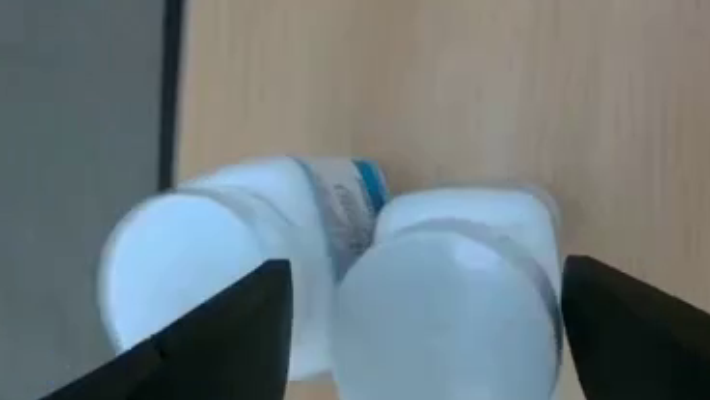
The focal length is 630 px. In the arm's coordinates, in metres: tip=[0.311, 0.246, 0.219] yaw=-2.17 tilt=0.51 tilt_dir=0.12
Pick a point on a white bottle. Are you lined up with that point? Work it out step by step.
White bottle: at (444, 331)
Where the gripper would land: (426, 287)
Offset right in the picture ~ 0.006 m
Offset up in the picture ~ -0.004 m
Picture right, in the arm's axes = (cos(yaw), sin(yaw)) = (cos(-2.17), sin(-2.17)) = (-0.564, -0.826)
Picture up, in the arm's axes = (-sin(yaw), cos(yaw)) = (0.826, -0.564)
Move = offset right * picture right + offset up * picture up = 0.006 * (-0.564, -0.826) + (-0.004) * (0.826, -0.564) = (-0.007, -0.003) m
Target = tip + move = (0.311, 0.246) + (-0.007, -0.003) = (0.304, 0.243) m
Length of the move = sqrt((-0.007)**2 + (-0.003)**2) = 0.008 m
Lined up (within 0.02 m)? 0.008 < 0.02, so yes
